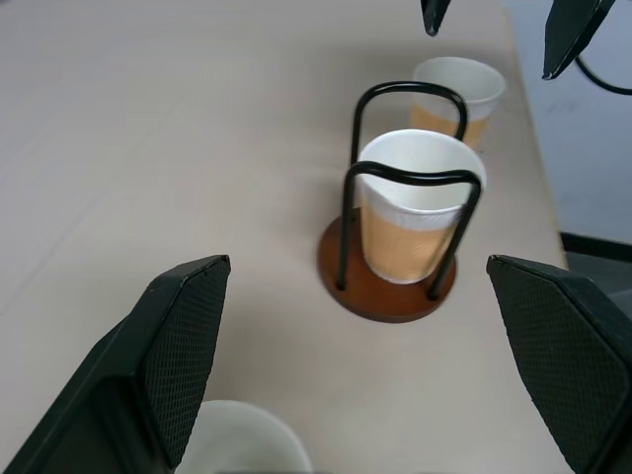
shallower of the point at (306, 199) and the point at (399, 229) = the point at (399, 229)
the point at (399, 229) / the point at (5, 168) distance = 37.1 centimetres
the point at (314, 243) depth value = 30.3 centimetres
